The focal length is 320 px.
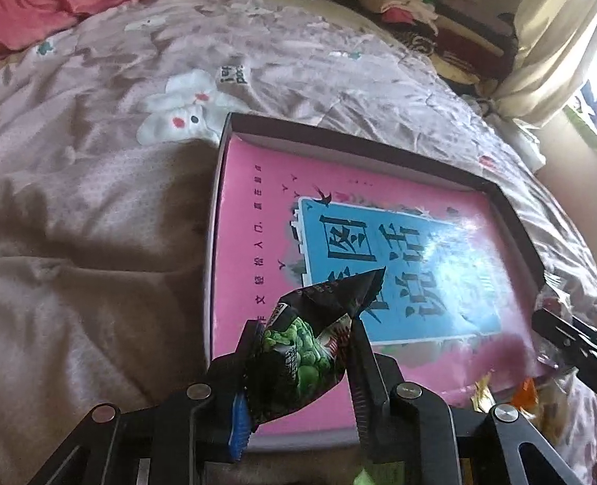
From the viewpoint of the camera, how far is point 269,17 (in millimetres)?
597

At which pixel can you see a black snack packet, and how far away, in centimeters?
(309, 354), 9.5 centimeters

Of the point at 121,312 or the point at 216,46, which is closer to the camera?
the point at 121,312

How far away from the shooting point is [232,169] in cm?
22.7

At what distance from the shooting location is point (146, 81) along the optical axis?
26.8cm

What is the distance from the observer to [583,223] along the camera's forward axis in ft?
3.868

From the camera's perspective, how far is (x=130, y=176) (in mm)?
178

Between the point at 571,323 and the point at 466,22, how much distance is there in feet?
6.038

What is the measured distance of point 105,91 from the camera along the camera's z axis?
0.801 feet

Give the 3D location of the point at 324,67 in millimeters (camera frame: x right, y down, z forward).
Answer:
(41, -292, 480)

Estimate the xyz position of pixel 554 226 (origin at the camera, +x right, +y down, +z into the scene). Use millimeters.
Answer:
(419, -28, 407)

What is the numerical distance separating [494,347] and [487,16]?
201.0 cm

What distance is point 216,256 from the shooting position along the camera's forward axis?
18.4 centimetres

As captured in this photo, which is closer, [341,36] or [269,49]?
[269,49]

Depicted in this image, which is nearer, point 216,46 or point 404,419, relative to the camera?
point 404,419

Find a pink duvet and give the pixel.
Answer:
(26, 4)

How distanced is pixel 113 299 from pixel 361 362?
5.00 inches

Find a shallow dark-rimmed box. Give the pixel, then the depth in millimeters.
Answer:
[367, 145], 275 millimeters

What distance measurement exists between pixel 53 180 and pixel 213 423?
0.162m

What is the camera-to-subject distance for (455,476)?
46 mm
